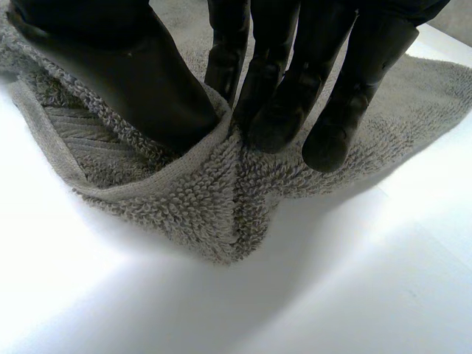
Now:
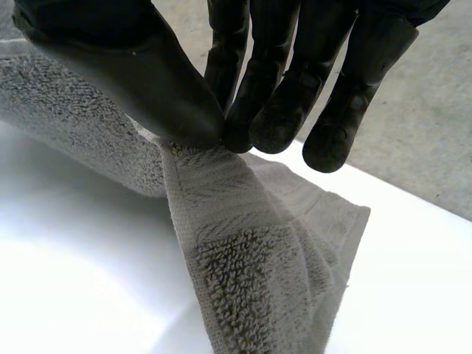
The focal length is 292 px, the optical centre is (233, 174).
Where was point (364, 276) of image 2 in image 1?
out of view
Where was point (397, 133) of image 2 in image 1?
out of view
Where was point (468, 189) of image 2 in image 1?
out of view
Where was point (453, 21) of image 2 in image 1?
out of view
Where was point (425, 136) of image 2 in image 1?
out of view
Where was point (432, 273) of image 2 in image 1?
out of view
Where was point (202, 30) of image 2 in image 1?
out of view
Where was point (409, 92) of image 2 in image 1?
out of view
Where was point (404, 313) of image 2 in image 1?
out of view
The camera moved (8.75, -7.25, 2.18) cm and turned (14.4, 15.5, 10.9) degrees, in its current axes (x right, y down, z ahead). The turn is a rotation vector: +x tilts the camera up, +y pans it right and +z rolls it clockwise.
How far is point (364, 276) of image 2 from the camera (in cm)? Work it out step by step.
Match in image 1: out of view, so can't triangulate
Depth ≈ 30.4 cm
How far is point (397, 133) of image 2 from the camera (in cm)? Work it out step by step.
Match in image 1: out of view, so can't triangulate
Depth ≈ 55.1 cm
